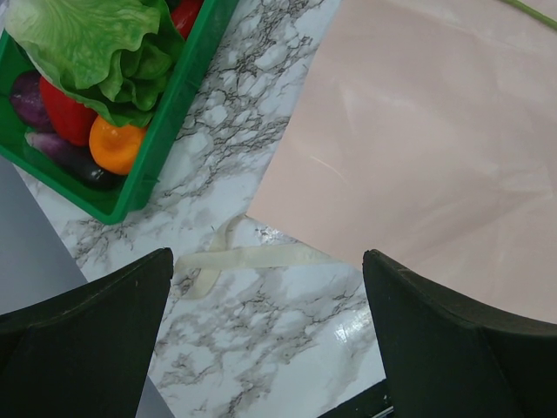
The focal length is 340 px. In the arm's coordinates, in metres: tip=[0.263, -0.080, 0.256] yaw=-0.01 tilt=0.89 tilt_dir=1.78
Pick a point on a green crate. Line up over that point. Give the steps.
Green crate: at (109, 206)
Spot straight below the gripper: (330, 227)
Error right in the picture ~ -0.262 m
Error up in the picture ~ 0.024 m
Picture right, in the arm's axes = (cos(yaw), sin(yaw)) = (cos(-0.01), sin(-0.01)) = (1.000, -0.010)
Picture up, in the arm's axes = (-sin(yaw), cos(yaw)) = (0.010, 1.000)
Move = error right * picture right + error up * picture up = -0.262 * (1.000, -0.010) + 0.024 * (0.010, 1.000) = (-0.262, 0.027) m
New position = tip + move = (0.263, -0.080) + (-0.262, 0.027) = (0.001, -0.053) m
Length of the move = sqrt((-0.262)**2 + 0.027**2) = 0.263 m
Lined up before moving (within 0.02 m)? 0.263 >= 0.02, so no
